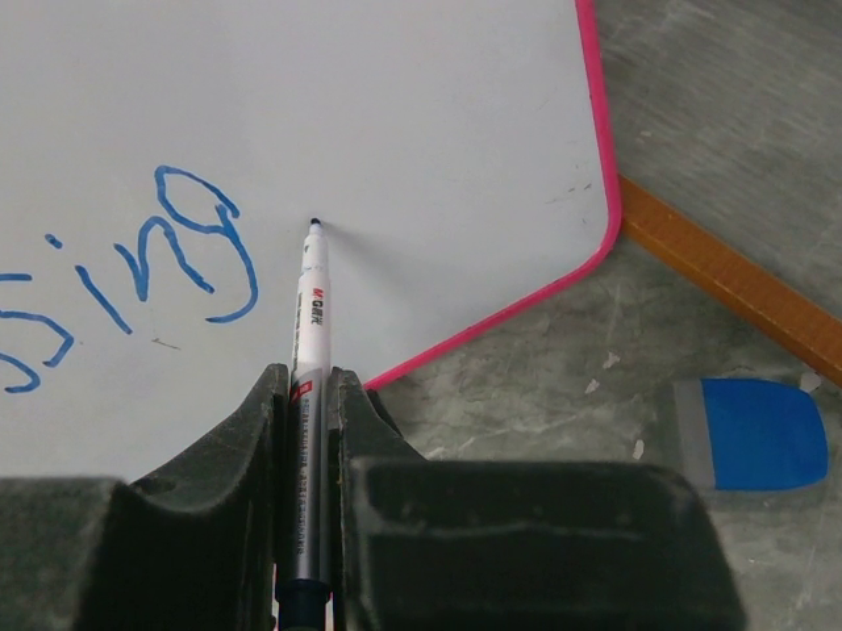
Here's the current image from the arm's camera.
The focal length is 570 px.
What distance separates the blue eraser from the camera?
A. 12.8 cm
B. 21.6 cm
B
Would a 3 cm slot accommodate the blue eraser widthwise?
A. Yes
B. No
B
Distance of the marker from the lens?
A. 9.9 cm
B. 5.9 cm
A
